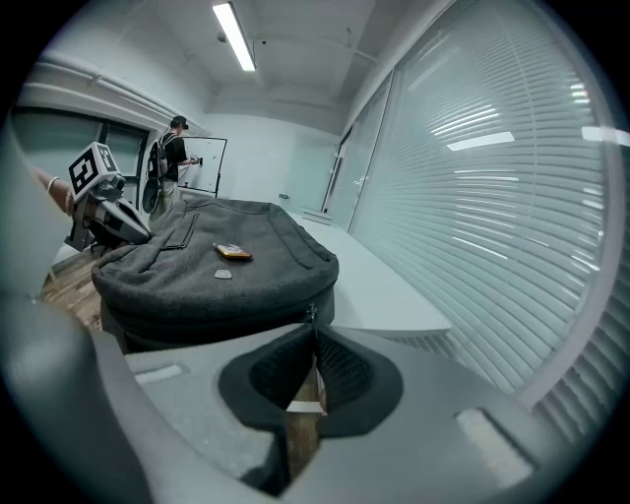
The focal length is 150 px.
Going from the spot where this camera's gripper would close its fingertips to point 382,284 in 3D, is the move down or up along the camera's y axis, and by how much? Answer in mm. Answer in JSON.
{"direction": "down", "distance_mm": 32}

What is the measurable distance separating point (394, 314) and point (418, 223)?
1.190 ft

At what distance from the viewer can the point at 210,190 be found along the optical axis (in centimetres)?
213.0

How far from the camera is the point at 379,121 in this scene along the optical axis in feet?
2.930

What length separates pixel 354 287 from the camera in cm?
29.9

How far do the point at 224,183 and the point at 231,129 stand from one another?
3.949 ft

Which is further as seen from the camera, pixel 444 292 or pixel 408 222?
pixel 408 222

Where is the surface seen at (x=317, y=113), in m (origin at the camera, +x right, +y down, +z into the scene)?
(0.036, -2.822, 2.411)

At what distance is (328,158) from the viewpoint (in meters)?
2.726

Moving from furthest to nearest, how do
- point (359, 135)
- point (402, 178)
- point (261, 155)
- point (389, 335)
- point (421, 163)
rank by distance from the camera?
point (261, 155) > point (359, 135) > point (402, 178) > point (421, 163) > point (389, 335)

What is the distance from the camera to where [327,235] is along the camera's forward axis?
2.451ft

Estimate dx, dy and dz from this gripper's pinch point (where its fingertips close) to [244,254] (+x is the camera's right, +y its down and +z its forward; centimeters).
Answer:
(-10.1, -4.8, 10.7)

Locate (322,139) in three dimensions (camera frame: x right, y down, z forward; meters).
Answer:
(0.135, -2.261, 2.595)

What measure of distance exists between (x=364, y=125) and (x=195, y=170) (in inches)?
107.03

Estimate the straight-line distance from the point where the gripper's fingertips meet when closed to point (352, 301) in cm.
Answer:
16.1

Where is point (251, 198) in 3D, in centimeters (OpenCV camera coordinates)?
(-134.7, -110.5, 288.6)

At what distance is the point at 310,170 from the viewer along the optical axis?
278.3 cm

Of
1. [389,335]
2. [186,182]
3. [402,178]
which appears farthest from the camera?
[186,182]

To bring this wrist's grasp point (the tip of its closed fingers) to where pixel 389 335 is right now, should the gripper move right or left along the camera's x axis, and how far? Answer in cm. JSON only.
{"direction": "right", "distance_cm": 11.8}

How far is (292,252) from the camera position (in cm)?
25.7

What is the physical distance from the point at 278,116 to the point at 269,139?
0.541 meters

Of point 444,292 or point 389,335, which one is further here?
point 444,292

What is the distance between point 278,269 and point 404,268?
455mm

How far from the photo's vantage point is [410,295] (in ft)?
1.084

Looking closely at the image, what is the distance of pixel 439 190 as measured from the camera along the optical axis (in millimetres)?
370

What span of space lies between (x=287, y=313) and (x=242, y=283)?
0.239 feet

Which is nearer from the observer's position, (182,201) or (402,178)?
(182,201)
